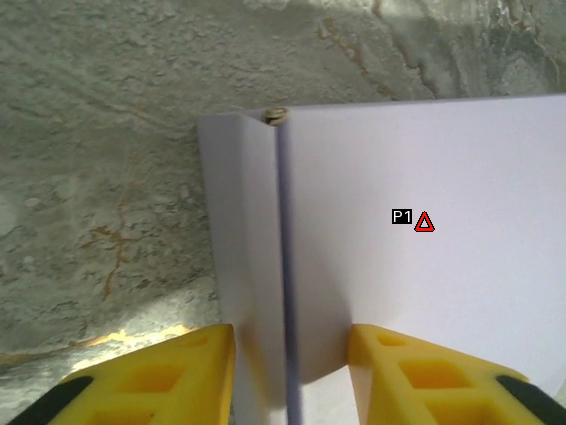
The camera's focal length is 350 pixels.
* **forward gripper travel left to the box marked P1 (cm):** 2.0
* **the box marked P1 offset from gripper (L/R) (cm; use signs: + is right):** 3.8
